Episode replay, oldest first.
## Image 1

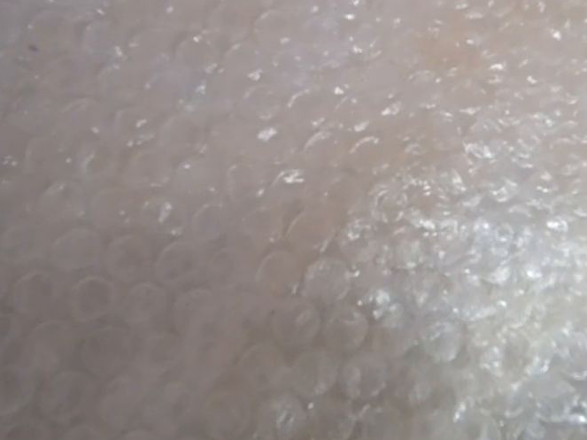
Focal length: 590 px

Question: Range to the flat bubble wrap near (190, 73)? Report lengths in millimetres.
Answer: roughly 145 mm

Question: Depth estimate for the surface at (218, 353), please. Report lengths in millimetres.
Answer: roughly 138 mm

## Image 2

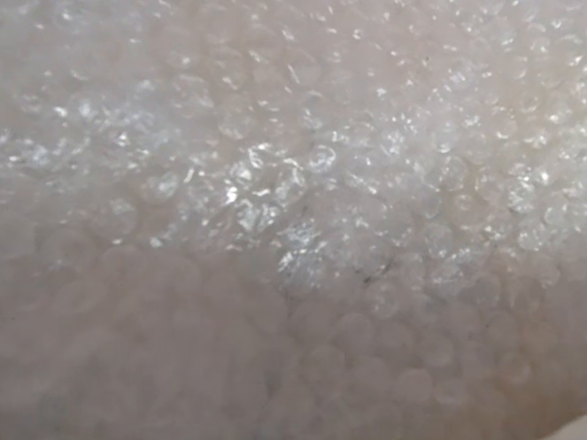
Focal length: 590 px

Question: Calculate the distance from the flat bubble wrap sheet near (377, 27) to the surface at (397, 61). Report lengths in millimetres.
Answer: roughly 10 mm

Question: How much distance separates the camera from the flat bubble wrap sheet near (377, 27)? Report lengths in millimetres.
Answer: roughly 161 mm

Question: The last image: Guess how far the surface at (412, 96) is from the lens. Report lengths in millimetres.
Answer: roughly 159 mm

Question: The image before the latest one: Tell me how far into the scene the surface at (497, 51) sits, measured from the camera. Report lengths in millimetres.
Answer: roughly 146 mm

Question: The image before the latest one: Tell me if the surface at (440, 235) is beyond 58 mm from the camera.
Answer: yep

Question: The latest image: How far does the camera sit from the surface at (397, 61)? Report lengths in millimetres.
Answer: roughly 160 mm

